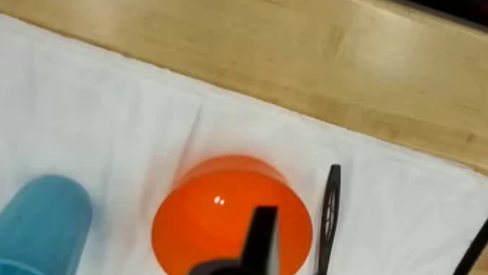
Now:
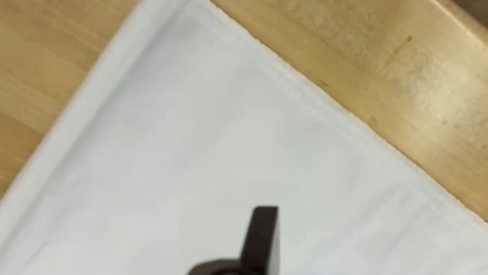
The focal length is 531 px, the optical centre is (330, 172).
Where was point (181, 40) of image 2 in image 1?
out of view
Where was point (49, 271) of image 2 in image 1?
out of view
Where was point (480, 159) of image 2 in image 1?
out of view
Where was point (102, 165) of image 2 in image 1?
out of view
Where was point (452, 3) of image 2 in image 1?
out of view
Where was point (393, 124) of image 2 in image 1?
out of view
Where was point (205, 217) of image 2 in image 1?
out of view
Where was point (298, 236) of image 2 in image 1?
out of view
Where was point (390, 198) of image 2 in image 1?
out of view
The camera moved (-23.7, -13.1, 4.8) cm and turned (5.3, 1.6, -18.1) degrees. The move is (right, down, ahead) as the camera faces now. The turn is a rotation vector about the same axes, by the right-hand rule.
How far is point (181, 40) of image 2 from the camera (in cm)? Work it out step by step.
Same point in image 1: out of view, so can't triangulate
Depth ≈ 27.2 cm
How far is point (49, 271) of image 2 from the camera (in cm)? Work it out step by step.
Same point in image 1: out of view, so can't triangulate
Depth ≈ 32.8 cm
